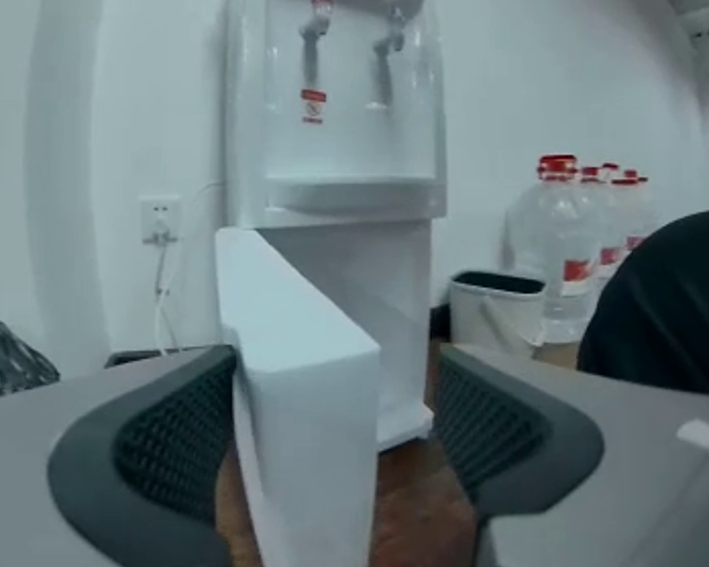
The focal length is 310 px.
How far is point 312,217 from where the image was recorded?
344 millimetres

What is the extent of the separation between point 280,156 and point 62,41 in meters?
0.42

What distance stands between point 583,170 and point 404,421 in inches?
40.43

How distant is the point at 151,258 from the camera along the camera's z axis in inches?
21.78

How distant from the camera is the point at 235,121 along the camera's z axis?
0.29 metres

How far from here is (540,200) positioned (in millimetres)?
810

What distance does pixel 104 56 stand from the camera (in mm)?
385

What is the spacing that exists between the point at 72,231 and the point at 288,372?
1.833ft

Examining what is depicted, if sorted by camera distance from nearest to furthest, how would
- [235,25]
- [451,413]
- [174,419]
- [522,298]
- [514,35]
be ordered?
[174,419]
[451,413]
[235,25]
[522,298]
[514,35]

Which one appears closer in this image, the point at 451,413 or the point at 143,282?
the point at 451,413

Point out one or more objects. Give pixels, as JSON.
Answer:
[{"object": "door", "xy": [296, 466]}]

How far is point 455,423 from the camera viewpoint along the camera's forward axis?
0.09 meters

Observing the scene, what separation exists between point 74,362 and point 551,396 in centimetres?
59.3

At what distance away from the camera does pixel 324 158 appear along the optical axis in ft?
1.19

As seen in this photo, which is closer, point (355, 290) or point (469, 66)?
point (355, 290)

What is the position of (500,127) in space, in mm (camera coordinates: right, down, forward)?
(487, -483, 866)

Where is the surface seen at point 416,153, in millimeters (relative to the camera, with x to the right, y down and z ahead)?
(93, -184, 413)

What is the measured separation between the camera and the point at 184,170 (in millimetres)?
529
